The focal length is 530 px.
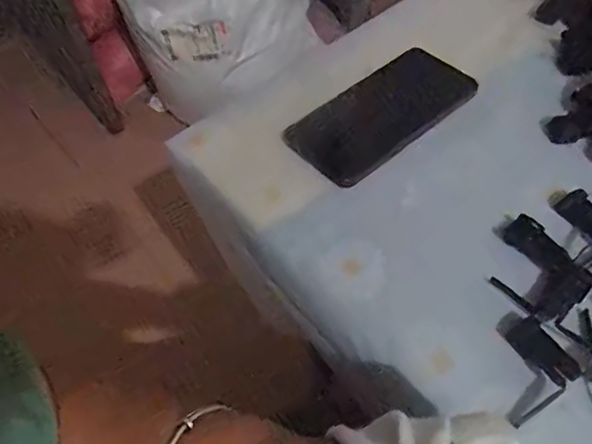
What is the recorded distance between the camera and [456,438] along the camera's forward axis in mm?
229

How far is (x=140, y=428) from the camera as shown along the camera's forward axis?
1.035ft

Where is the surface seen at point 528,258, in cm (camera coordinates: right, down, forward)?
(16.2, 2.5, 36.3)

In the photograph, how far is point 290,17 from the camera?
1.032 meters

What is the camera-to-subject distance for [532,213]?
0.384 meters

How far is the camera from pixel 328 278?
36.2 cm

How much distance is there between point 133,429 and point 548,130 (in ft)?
1.240

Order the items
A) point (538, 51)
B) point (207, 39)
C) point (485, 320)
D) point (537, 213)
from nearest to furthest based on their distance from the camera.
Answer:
point (485, 320)
point (537, 213)
point (538, 51)
point (207, 39)

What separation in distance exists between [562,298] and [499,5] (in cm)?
32.3

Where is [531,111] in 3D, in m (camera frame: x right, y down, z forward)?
(0.199, -0.093, 0.442)

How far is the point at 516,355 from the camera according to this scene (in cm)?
32.9

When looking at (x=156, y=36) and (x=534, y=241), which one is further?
(x=156, y=36)

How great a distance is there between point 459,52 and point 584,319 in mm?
271

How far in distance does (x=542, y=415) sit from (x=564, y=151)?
0.707ft

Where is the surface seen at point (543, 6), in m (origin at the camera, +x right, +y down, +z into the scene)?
(0.245, -0.213, 0.517)

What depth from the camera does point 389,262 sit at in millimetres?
367

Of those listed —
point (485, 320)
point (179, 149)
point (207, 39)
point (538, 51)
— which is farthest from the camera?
point (207, 39)

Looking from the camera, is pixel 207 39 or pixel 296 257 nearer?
pixel 296 257

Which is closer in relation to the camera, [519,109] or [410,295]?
[410,295]

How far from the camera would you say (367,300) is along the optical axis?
354 mm

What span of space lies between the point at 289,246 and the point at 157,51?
2.421ft

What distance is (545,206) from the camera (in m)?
0.387

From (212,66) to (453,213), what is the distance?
74.0 centimetres
